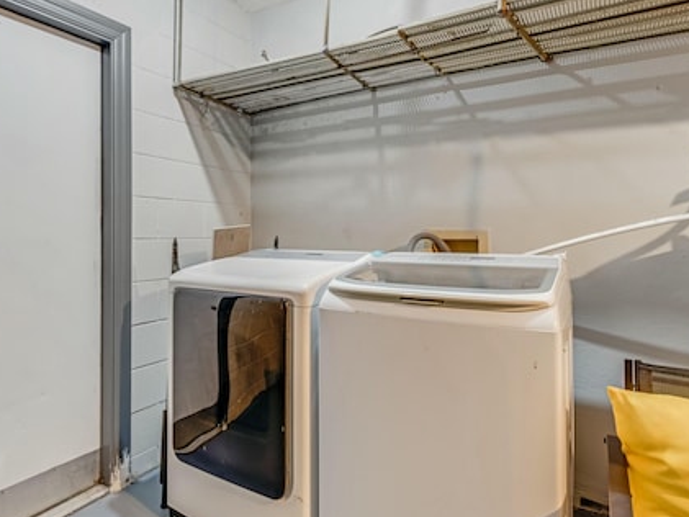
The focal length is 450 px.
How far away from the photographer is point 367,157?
2.50 meters

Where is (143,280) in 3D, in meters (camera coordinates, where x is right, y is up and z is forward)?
(-1.00, -0.11, 2.16)

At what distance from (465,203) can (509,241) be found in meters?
0.28

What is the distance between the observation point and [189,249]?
241 centimetres

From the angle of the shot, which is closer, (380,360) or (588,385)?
(380,360)

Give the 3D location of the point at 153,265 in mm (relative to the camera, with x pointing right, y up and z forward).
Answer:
(-972, -34, 2206)

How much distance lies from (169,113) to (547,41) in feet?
5.92

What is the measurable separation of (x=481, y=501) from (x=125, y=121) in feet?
6.70

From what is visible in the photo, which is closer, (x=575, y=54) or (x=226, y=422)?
(x=226, y=422)

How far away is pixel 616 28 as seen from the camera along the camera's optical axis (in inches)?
68.7

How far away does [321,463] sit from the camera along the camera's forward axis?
154 centimetres

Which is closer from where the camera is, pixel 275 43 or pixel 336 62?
pixel 336 62

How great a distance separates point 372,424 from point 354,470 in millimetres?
170

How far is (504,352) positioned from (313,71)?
1.58 m

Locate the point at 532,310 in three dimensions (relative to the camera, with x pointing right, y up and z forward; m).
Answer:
(0.50, -0.13, 1.25)

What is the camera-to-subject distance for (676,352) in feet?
6.20

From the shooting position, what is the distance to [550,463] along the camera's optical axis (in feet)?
4.06

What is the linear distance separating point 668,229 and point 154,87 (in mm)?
2387

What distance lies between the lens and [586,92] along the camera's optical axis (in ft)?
6.50

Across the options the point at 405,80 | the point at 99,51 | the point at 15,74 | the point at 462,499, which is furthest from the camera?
the point at 405,80

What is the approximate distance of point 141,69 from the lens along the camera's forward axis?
2.09 meters

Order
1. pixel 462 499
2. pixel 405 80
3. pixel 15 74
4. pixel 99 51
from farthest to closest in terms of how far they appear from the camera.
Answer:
pixel 405 80 > pixel 99 51 > pixel 15 74 > pixel 462 499

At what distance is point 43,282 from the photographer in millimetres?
1807
